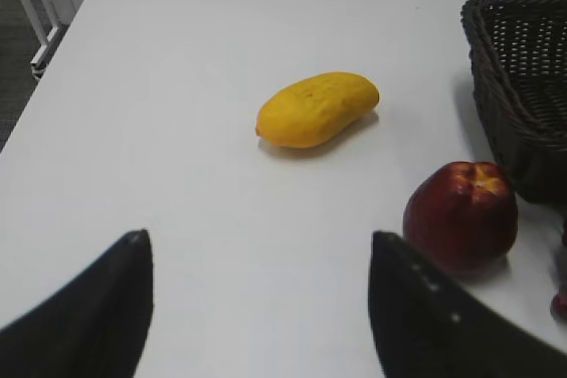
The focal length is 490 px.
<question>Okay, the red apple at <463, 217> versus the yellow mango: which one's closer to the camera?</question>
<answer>The red apple</answer>
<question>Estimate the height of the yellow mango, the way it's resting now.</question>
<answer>51 mm</answer>
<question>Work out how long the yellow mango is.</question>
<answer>117 mm</answer>
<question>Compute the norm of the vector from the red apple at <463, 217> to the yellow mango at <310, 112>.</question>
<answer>155 mm</answer>
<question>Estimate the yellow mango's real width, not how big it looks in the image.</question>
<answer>62 mm</answer>
